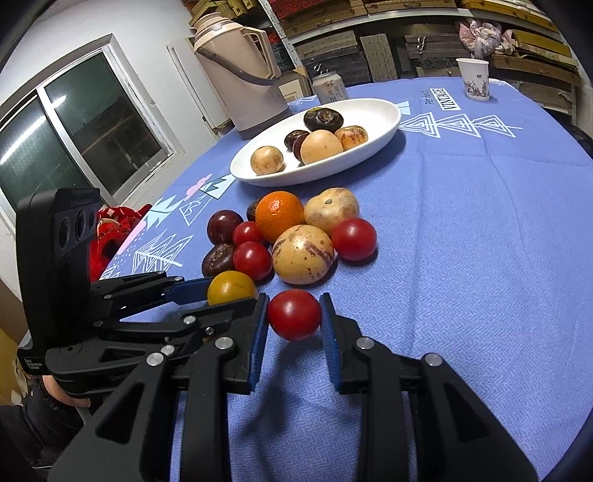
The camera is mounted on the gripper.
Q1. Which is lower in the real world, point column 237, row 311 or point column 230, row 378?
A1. point column 237, row 311

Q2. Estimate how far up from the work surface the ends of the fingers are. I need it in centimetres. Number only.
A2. 2.1

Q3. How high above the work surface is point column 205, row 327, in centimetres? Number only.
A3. 4.2

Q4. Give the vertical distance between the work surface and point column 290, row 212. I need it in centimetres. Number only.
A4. 3.2

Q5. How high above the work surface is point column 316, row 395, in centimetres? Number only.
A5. 0.0

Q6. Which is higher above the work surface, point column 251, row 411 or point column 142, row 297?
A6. point column 142, row 297

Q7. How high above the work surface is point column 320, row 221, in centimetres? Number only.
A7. 2.2

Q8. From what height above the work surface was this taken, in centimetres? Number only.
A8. 12.9

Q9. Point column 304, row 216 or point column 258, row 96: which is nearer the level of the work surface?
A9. point column 304, row 216

